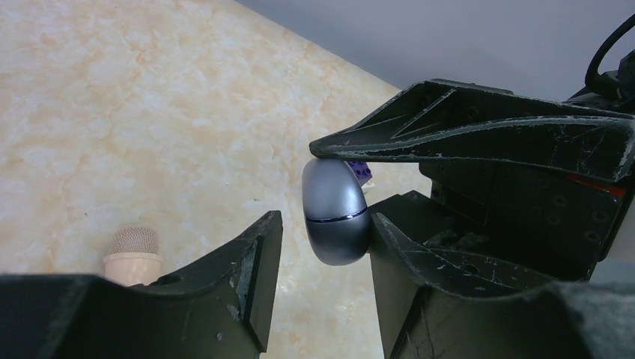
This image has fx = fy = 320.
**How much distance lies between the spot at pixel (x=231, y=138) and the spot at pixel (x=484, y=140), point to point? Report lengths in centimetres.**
A string stretched from the spot at pixel (x=231, y=138) to the spot at pixel (x=484, y=140) would measure 37.4 centimeters.

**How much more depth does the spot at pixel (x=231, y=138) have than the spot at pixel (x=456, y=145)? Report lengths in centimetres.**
From the camera, the spot at pixel (x=231, y=138) is more distant than the spot at pixel (x=456, y=145) by 31.3 centimeters.

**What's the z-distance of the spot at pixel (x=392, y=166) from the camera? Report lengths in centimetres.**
From the viewpoint of this photo, the spot at pixel (x=392, y=166) is 55.6 centimeters away.

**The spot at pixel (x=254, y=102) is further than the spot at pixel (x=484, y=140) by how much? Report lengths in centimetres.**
The spot at pixel (x=254, y=102) is farther from the camera than the spot at pixel (x=484, y=140) by 36.7 centimeters.

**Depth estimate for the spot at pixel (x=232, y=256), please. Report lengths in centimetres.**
The spot at pixel (x=232, y=256) lies at roughly 9.1 centimeters from the camera.

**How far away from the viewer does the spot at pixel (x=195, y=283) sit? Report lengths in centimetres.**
The spot at pixel (x=195, y=283) lies at roughly 6.9 centimeters from the camera.

